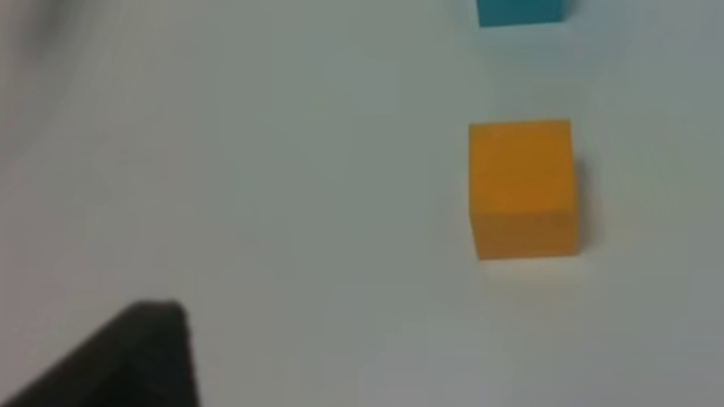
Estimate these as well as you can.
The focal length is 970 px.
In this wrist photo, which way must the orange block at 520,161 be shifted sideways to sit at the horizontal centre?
Left.
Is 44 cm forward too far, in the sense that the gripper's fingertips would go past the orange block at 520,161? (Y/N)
Y.
